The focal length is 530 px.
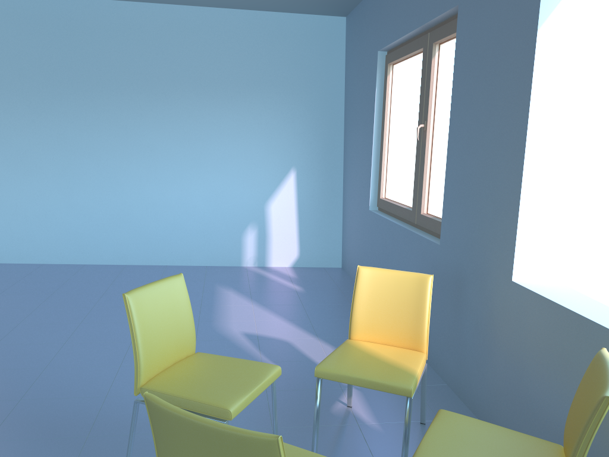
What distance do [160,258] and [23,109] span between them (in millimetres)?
1855

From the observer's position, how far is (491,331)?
235 centimetres

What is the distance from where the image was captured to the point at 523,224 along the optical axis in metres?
2.16

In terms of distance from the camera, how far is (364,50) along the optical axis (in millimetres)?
4579

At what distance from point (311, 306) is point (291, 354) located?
0.94 meters

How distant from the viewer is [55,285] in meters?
4.37

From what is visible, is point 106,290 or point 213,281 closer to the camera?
point 106,290

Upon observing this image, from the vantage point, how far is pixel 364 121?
4.53m

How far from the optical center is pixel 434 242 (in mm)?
3005

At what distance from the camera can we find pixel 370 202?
172 inches

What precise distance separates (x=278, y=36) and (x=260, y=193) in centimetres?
156

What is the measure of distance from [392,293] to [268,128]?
3.23 metres

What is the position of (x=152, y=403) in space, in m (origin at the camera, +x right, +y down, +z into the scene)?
(-0.32, 0.37, 1.13)

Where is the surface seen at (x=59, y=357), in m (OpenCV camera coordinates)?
(-1.39, 0.73, 2.98)

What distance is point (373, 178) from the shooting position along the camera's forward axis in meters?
4.33

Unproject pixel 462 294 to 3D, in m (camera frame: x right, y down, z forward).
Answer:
(0.79, 0.33, 2.65)

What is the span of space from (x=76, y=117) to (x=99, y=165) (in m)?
0.48

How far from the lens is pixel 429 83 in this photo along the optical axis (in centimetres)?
325

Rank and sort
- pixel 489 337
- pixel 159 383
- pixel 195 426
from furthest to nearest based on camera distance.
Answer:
1. pixel 489 337
2. pixel 159 383
3. pixel 195 426

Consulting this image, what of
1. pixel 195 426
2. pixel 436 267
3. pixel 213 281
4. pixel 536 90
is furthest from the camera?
pixel 213 281

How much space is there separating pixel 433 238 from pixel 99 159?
335 centimetres

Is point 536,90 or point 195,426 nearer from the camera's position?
point 195,426
